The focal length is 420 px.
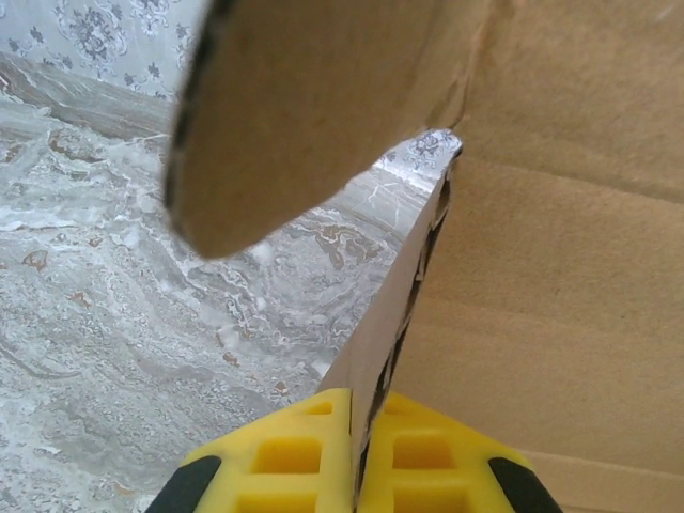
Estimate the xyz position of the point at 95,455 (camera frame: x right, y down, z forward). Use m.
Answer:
(-0.120, 0.094, 0.197)

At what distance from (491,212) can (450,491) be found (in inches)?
2.08

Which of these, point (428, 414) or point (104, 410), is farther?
point (104, 410)

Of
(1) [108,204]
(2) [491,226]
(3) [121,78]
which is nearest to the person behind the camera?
(2) [491,226]

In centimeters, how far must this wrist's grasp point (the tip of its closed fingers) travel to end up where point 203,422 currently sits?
15.8

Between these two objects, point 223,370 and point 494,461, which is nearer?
point 494,461

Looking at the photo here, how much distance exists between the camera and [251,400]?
0.769 ft

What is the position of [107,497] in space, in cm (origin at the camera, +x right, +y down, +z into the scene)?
(-10.8, 10.9, 18.8)

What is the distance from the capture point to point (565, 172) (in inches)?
3.23

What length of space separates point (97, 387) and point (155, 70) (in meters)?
0.332

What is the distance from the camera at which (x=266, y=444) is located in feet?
0.226

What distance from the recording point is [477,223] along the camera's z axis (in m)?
0.088

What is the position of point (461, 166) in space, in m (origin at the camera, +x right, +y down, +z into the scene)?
(0.022, -0.017, 0.080)

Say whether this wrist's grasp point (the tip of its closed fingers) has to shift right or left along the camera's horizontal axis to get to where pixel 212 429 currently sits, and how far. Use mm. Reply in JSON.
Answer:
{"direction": "left", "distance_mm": 72}

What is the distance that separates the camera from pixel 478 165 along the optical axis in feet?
0.262

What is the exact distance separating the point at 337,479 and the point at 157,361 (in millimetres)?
209

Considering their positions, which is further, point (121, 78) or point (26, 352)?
point (121, 78)

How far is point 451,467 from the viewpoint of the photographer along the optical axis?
0.206 feet

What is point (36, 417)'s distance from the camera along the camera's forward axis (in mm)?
202

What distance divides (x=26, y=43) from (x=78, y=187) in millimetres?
229

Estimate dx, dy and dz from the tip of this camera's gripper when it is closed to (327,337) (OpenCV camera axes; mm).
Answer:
(-14, 18, 183)

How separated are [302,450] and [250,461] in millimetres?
11

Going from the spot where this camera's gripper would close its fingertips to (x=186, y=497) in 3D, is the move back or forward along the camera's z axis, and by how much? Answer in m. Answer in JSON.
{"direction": "back", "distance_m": 0.039}

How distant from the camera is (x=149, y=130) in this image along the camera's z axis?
376 mm

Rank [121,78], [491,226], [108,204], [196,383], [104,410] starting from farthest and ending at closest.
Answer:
[121,78]
[108,204]
[196,383]
[104,410]
[491,226]

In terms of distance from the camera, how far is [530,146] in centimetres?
7.9

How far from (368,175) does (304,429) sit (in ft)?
1.181
